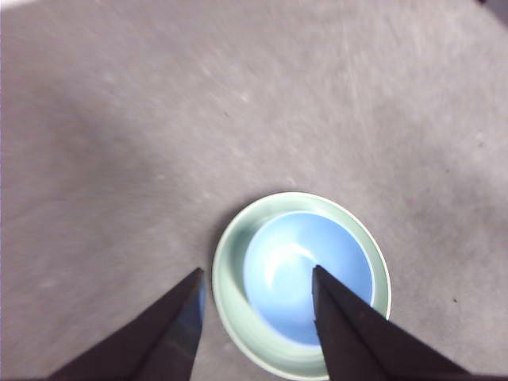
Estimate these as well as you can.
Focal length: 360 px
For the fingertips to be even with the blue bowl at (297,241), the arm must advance 27.6 cm.
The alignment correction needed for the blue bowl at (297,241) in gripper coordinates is 4.3 cm right and 13.6 cm down.
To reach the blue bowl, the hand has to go right.
